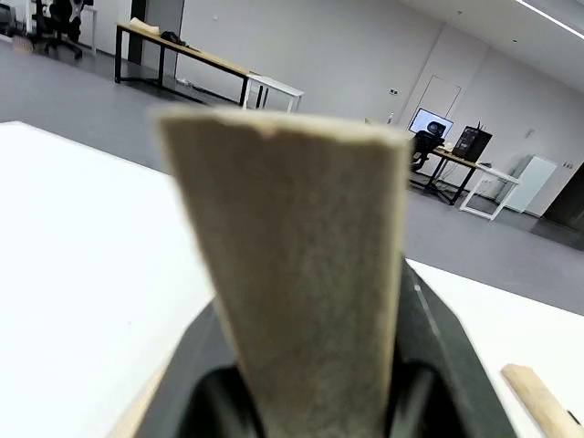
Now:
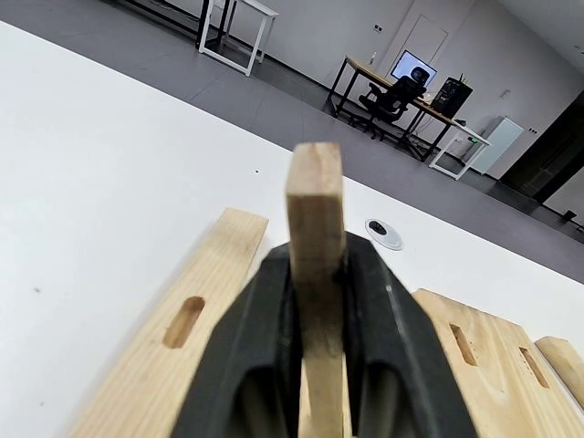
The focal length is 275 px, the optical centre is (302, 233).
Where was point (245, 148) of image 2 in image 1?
hidden
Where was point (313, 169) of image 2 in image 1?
moved
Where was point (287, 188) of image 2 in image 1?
moved
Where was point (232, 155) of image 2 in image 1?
hidden
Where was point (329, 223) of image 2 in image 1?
moved
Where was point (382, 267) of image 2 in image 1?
on the gripper
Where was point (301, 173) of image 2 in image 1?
moved
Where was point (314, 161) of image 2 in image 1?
moved
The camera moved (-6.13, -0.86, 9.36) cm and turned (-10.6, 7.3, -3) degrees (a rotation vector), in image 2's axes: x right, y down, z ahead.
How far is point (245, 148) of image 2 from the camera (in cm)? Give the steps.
In image 1: hidden, so can't triangulate
Estimated depth ≈ 39.9 cm
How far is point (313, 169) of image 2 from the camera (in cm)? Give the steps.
In image 1: it moved, so can't triangulate
Estimated depth ≈ 6.9 cm
